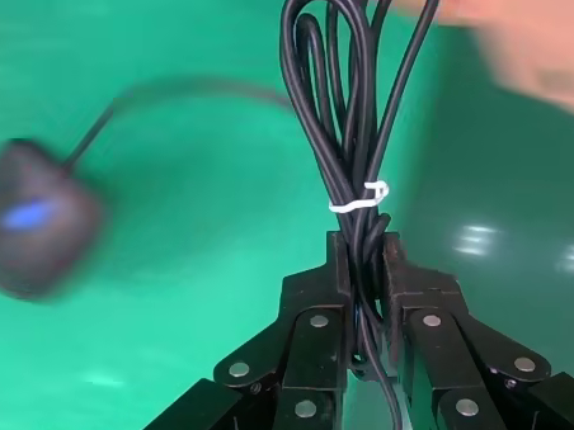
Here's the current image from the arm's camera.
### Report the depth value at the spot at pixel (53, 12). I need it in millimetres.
From where the picture was taken, the spot at pixel (53, 12) is about 336 millimetres away.

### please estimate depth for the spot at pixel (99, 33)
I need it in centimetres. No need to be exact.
The range from the camera to the spot at pixel (99, 33) is 35 centimetres.

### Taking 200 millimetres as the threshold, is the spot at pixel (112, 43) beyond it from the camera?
Yes.

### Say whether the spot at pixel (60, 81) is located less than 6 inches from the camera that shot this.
No.

